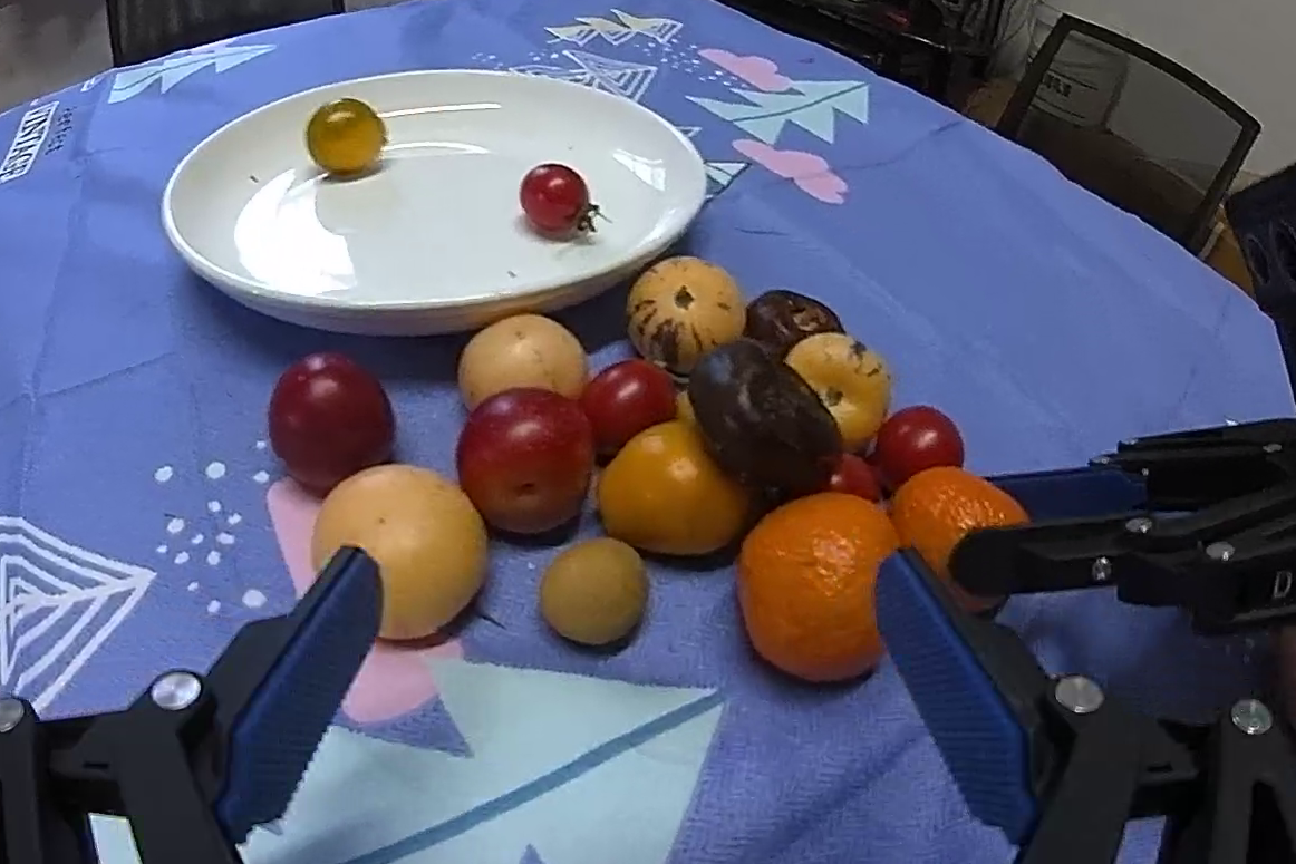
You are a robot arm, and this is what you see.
**Along the camera's depth axis, is the mandarin closer or farther than the plate at column 448, row 309?**
closer

**Direction in the image for moving the large pale yellow fruit at column 400, row 554 to the plate at column 448, row 309? Answer up or down.**
up

**Where the small tan round fruit at column 596, row 590 is the reference, is the large pale yellow fruit at column 400, row 554 right or left of it in the photo?**
left

**Toward which side of the frame must the large pale yellow fruit at column 400, row 554 be moved to get to the mandarin? Say left or right.**
right

**Looking at this image, is the small tan round fruit at column 596, row 590 narrow enough for a gripper whose fingers open to 41 millimetres? Return a boolean.**
True

**in the photo, does the plate at column 448, row 309 have to go down or up to get to the mandarin?**
down

**which direction does the plate at column 448, row 309 need to be dragged to reach the mandarin, right or left?**
right

